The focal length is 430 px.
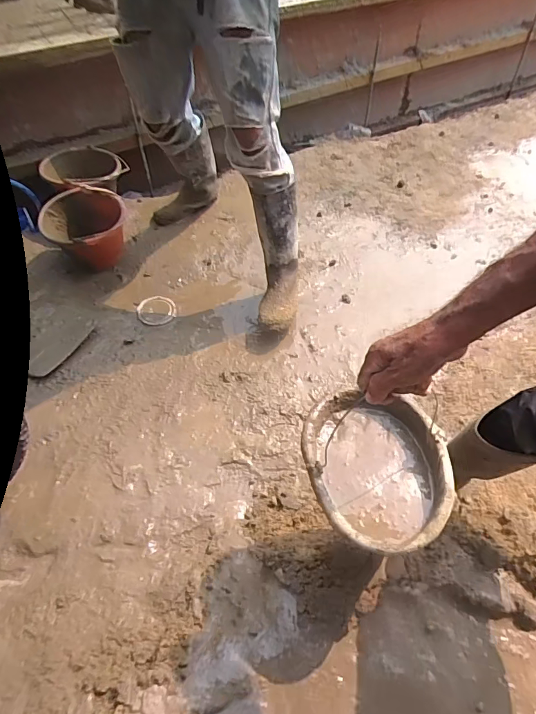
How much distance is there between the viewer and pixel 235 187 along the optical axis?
5.409ft

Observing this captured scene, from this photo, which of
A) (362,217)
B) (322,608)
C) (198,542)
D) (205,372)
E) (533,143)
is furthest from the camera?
(533,143)

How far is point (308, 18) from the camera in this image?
167.4cm

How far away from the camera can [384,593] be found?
2.295 ft

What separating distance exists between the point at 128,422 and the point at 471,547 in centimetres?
77.7

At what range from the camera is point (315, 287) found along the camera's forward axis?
1365 millimetres

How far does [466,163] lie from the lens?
1.872 m

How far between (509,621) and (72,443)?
36.87 inches

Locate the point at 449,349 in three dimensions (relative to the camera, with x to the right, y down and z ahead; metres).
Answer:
(0.177, -0.007, 0.425)

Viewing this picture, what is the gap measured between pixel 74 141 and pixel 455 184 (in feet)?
4.755

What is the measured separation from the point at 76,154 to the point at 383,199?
43.51 inches

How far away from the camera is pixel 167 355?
3.920 feet

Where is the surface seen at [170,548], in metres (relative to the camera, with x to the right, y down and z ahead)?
(-0.201, 0.394, 0.895)

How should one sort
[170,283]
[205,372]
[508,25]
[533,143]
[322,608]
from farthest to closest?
[508,25], [533,143], [170,283], [205,372], [322,608]

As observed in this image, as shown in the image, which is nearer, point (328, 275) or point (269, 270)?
point (269, 270)

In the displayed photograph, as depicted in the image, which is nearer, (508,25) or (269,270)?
(269,270)

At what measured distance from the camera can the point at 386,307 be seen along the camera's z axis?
4.392 ft

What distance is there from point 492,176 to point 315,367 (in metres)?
1.291

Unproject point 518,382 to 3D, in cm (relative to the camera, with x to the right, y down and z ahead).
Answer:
(65.6, 6.6, 114.0)

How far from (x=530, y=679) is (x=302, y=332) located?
0.873 metres

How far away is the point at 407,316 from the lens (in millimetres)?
1326

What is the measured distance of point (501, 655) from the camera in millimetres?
679

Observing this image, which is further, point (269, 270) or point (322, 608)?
point (269, 270)
